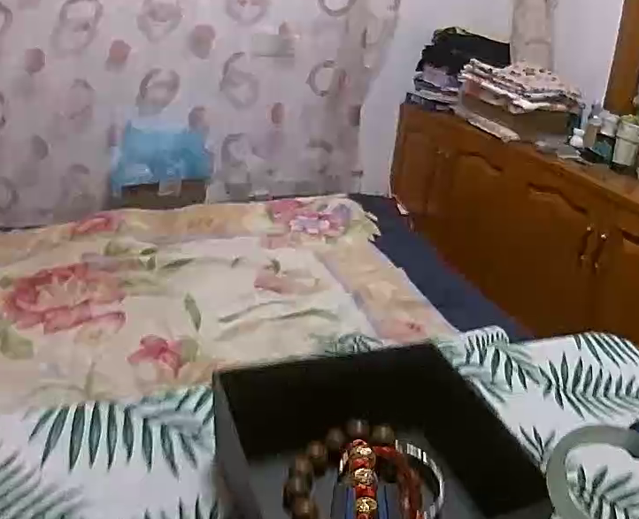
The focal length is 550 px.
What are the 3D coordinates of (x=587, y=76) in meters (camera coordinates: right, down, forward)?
(0.982, -0.742, 1.821)

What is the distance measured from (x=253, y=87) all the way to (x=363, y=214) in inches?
33.53

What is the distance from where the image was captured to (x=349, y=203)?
1523 mm

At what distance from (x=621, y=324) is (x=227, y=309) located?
3.354ft

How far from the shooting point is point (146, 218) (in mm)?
1341

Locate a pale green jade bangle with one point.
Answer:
[558, 463]

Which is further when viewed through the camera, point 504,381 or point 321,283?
point 321,283

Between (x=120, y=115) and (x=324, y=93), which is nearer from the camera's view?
(x=120, y=115)

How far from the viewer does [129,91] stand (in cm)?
186.4

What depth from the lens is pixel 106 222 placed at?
131.2 centimetres

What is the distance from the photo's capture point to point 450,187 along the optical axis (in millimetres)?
2003

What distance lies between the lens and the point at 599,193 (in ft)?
4.47

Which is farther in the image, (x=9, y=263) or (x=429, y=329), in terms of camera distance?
(x=9, y=263)

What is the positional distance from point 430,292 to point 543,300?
2.053 ft

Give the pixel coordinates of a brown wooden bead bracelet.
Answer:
(311,463)

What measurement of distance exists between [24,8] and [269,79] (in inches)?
38.31

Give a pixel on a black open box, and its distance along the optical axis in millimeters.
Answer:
(492, 437), 251 millimeters

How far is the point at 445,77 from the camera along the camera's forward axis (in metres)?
2.06

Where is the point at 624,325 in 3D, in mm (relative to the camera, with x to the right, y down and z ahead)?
(812, 150, 1289)

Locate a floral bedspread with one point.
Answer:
(103,295)

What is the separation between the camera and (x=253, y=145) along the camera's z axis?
2099 mm
